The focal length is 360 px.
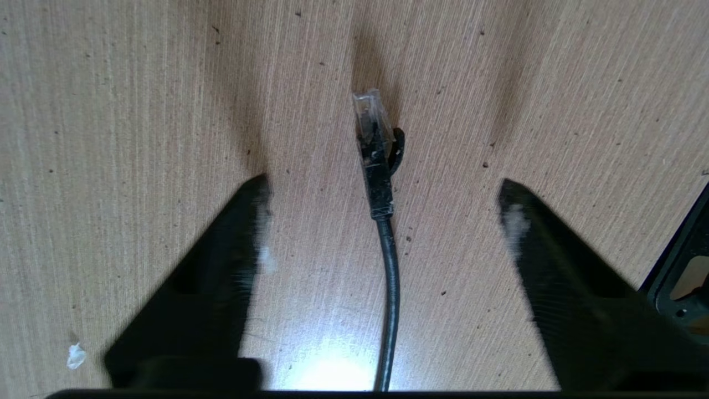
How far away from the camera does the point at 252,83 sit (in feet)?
0.369

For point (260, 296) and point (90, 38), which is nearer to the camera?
point (90, 38)

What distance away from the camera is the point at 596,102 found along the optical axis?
124 millimetres

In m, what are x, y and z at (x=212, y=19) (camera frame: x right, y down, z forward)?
(-0.041, -0.054, 0.104)

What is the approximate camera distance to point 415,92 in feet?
0.385

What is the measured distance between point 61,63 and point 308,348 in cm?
13.7

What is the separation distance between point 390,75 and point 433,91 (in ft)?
0.051

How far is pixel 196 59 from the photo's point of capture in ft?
0.356

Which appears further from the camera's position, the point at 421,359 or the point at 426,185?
the point at 421,359

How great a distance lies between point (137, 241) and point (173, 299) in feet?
0.246

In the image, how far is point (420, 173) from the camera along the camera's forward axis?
130 millimetres

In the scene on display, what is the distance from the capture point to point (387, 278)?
142 mm

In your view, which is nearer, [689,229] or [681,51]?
[681,51]

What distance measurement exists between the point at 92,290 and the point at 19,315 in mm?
33

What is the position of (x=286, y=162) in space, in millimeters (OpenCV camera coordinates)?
(-24, -14, 124)

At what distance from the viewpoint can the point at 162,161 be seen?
0.121 metres

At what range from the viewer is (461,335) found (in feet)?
0.544

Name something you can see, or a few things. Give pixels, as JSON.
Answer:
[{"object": "black ethernet cable", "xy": [388, 266]}]
